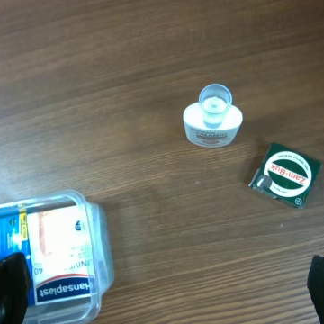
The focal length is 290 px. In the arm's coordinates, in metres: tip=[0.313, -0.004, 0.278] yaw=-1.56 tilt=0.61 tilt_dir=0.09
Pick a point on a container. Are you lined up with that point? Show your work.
Container: at (97, 236)
Going straight down, the gripper lands at: (189, 227)
Offset right in the image ≈ -0.113 m
Offset up in the image ≈ -0.011 m
Image right, in the arm's axes = (cos(yaw), sin(yaw)) = (cos(-1.56), sin(-1.56)) = (0.011, -1.000)
Image up, in the arm's axes = (-sin(yaw), cos(yaw)) = (1.000, 0.011)
Move = offset right · image right + offset up · image up = -0.113 · (0.011, -1.000) + (-0.011) · (1.000, 0.011) = (-0.012, 0.113) m
Target = tip + move = (0.313, -0.004) + (-0.012, 0.113) = (0.301, 0.109) m
Length of the move = √((-0.012)² + 0.113²) = 0.114 m
Lined up (within 0.02 m)? 0.114 ≥ 0.02, so no
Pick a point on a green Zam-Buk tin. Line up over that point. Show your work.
Green Zam-Buk tin: at (285, 175)
Going straight down, the gripper lands at: (189, 227)
Offset right in the image ≈ 0.117 m
Offset up in the image ≈ 0.065 m
Image right, in the arm's axes = (cos(yaw), sin(yaw)) = (cos(-1.56), sin(-1.56)) = (0.011, -1.000)
Image up, in the arm's axes = (-sin(yaw), cos(yaw)) = (1.000, 0.011)
Move = offset right · image right + offset up · image up = 0.117 · (0.011, -1.000) + 0.065 · (1.000, 0.011) = (0.066, -0.116) m
Target = tip + move = (0.313, -0.004) + (0.066, -0.116) = (0.379, -0.120) m
Length of the move = √(0.066² + (-0.116)²) = 0.133 m
Lined up to begin with (within 0.02 m)? 0.133 ≥ 0.02, so no
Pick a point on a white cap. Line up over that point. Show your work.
White cap: at (212, 122)
Going straight down, the gripper lands at: (189, 227)
Offset right in the image ≈ 0.023 m
Offset up in the image ≈ 0.109 m
Image right, in the arm's axes = (cos(yaw), sin(yaw)) = (cos(-1.56), sin(-1.56)) = (0.011, -1.000)
Image up, in the arm's axes = (-sin(yaw), cos(yaw)) = (1.000, 0.011)
Move = offset right · image right + offset up · image up = 0.023 · (0.011, -1.000) + 0.109 · (1.000, 0.011) = (0.109, -0.022) m
Target = tip + move = (0.313, -0.004) + (0.109, -0.022) = (0.422, -0.026) m
Length of the move = √(0.109² + (-0.022)²) = 0.111 m
Lined up to begin with (within 0.02 m)? 0.111 ≥ 0.02, so no
